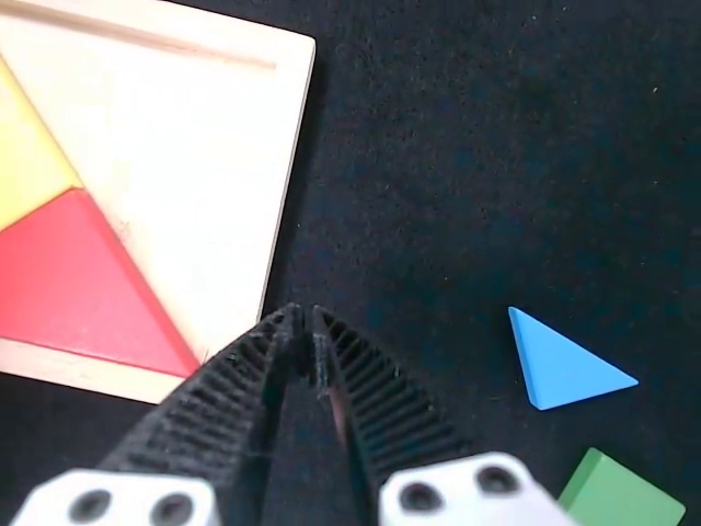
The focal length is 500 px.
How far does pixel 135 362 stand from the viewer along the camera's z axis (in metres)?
0.16

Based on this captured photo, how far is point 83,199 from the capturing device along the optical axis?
15.6 cm

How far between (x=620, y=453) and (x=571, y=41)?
140 mm

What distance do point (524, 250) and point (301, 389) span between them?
87mm

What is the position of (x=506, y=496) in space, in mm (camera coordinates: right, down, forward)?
(24, 36, 75)

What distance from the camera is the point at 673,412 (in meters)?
0.17

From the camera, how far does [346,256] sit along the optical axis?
16.4cm

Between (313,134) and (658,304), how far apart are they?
130mm

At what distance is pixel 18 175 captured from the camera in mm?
155

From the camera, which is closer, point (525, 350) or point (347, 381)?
point (347, 381)

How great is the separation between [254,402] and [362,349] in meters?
0.03

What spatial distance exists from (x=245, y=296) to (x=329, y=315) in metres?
0.04

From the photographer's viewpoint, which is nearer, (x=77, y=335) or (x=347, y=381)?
(x=347, y=381)

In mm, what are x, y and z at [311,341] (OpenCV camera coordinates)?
(-8, 22, 124)

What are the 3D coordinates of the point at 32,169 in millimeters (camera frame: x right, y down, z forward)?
(-97, -27, 155)

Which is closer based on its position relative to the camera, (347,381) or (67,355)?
(347,381)

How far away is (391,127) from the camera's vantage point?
0.16 m

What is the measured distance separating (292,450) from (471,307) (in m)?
0.08

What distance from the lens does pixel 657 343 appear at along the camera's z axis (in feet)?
0.56

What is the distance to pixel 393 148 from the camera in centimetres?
16.4

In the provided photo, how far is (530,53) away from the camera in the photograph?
0.17 meters
